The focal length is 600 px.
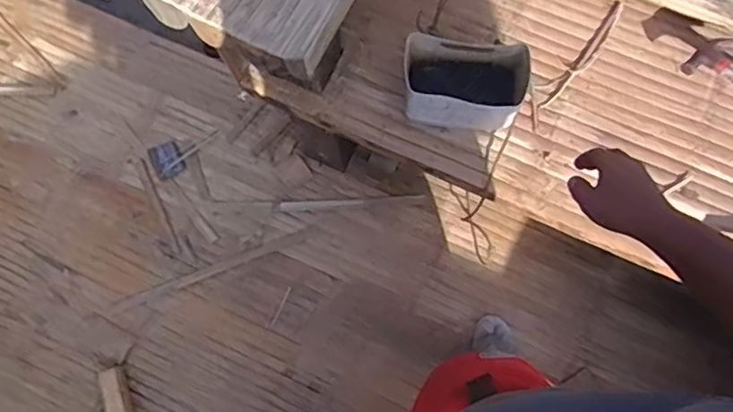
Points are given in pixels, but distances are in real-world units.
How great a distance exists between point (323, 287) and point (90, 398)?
1.926 feet

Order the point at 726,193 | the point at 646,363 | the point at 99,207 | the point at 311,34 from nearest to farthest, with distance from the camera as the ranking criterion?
1. the point at 311,34
2. the point at 726,193
3. the point at 646,363
4. the point at 99,207

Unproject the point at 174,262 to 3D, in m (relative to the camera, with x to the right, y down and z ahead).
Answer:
(-0.467, 0.138, 1.453)

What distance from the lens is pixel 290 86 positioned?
3.447ft

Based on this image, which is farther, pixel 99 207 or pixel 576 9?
pixel 99 207

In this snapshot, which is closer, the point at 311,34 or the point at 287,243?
the point at 311,34

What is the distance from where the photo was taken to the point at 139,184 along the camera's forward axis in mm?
1503

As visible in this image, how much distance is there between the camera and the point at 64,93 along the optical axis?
156.7cm

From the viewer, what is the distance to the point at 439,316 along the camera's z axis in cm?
139.2

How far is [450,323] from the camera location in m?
1.38

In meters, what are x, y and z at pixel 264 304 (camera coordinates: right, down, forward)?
(-0.242, 0.236, 1.423)

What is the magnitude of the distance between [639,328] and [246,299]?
3.005ft

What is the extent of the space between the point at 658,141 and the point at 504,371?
0.53 m

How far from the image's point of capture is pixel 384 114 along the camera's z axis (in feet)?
3.42

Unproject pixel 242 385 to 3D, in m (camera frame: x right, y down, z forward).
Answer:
(-0.286, 0.414, 1.378)

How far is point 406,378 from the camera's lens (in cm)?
136.5

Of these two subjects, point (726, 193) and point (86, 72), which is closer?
point (726, 193)

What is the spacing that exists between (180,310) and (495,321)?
2.435ft

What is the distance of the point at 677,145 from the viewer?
3.331 feet

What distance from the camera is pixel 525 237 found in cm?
143.4

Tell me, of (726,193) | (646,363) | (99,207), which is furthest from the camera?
(99,207)

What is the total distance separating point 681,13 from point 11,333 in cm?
158.3

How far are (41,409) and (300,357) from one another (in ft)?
1.98
